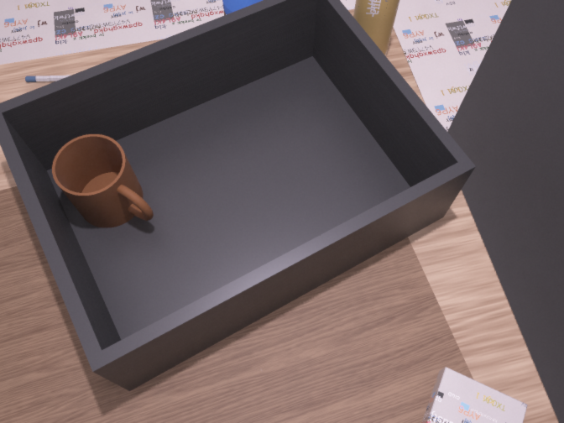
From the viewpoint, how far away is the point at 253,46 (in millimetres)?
667

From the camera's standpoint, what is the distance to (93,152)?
2.022ft

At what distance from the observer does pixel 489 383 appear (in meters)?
0.559

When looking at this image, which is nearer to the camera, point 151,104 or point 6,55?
point 151,104

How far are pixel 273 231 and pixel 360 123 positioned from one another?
188 millimetres

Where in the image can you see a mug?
(94, 173)

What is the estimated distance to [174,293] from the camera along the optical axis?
1.961ft

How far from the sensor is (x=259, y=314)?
571mm

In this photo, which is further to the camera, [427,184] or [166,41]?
[166,41]

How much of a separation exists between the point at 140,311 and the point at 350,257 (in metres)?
0.234

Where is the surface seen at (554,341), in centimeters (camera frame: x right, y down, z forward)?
(48.4, 23.0, 94.0)

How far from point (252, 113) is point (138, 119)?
0.141 meters

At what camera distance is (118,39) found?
1.584m

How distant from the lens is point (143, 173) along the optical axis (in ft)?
2.176

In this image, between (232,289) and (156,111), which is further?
(156,111)

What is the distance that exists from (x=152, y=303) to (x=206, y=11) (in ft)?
4.129

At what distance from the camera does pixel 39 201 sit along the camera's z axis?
1.703 ft

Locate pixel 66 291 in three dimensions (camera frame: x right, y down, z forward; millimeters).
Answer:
(-187, 70, 478)
